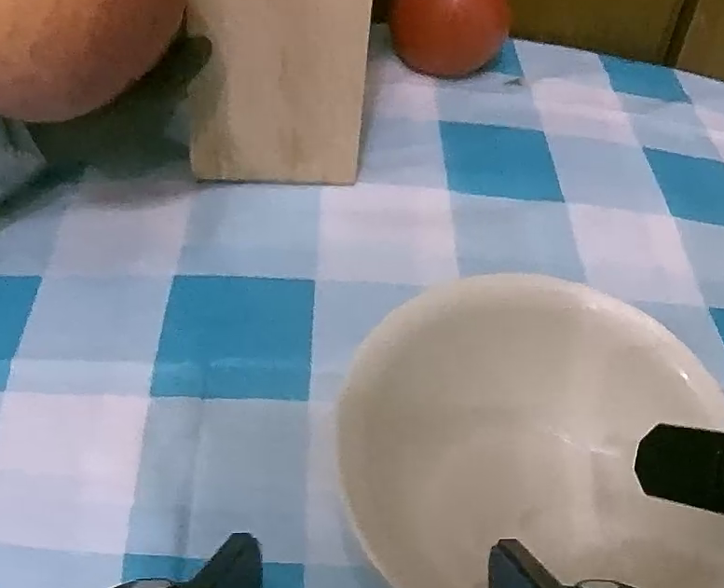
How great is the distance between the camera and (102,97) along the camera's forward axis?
198 millimetres

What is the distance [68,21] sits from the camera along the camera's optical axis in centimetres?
16.5

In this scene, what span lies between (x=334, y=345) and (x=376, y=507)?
91 mm

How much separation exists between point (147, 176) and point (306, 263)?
8.9 cm

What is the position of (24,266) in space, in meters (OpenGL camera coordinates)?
(-0.137, 0.015, -0.262)

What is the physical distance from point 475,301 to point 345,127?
12.2 cm

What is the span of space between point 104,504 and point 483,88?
283 millimetres

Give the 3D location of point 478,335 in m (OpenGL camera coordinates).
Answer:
(0.032, -0.011, -0.193)

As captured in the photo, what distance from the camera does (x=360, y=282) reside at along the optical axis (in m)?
0.27

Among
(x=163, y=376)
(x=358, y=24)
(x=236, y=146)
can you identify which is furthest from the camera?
(x=236, y=146)

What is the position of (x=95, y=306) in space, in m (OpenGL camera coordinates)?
(-0.100, -0.002, -0.250)

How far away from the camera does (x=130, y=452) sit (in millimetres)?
212

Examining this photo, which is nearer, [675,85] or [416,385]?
[416,385]

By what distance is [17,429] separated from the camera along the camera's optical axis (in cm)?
21.4

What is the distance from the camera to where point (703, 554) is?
0.508 feet

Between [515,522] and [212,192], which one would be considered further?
[212,192]

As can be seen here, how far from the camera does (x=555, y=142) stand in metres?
0.34

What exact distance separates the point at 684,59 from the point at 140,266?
1.198ft

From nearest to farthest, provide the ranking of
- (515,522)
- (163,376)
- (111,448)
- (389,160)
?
(515,522)
(111,448)
(163,376)
(389,160)

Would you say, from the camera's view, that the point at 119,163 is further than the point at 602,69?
No

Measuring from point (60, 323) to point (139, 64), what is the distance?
10.3cm

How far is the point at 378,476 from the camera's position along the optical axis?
16.9 centimetres

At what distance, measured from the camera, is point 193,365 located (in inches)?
9.28
